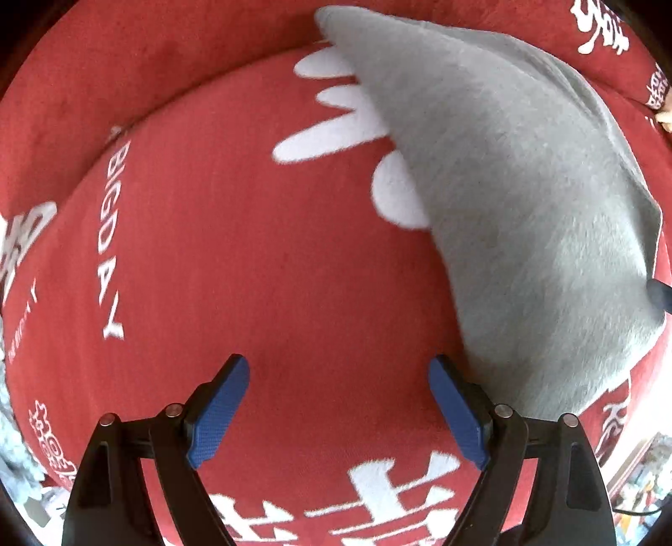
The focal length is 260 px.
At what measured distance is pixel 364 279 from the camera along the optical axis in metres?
0.12

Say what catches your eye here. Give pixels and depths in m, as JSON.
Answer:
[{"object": "grey fleece garment", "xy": [517, 210], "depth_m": 0.075}]

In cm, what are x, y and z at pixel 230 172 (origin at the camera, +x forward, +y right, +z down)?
(14.0, -6.6, -6.9)

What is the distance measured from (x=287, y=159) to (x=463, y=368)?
145 millimetres

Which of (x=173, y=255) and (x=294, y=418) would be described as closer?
(x=294, y=418)

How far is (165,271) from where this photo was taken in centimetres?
13.6

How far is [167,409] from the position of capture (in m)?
0.07

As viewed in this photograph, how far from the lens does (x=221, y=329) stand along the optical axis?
0.415ft

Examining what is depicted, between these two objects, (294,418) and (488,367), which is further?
(294,418)

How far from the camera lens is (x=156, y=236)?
14.1 centimetres

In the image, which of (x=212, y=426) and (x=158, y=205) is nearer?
(x=212, y=426)

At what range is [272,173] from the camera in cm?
13.5

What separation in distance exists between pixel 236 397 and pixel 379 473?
0.08 metres

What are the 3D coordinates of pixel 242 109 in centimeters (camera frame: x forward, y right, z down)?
(14.8, -6.9, -12.7)

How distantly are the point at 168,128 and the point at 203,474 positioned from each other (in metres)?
0.27

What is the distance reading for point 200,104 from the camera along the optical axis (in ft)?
0.51

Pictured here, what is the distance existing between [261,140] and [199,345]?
12.9 centimetres

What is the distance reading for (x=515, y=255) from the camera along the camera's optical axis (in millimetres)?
77
